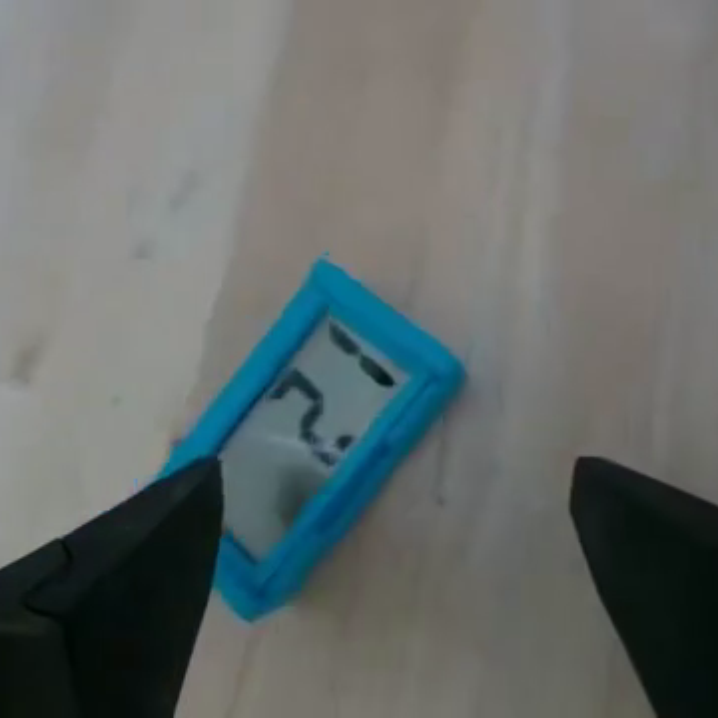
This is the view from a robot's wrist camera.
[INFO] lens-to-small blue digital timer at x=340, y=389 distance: 5 inches
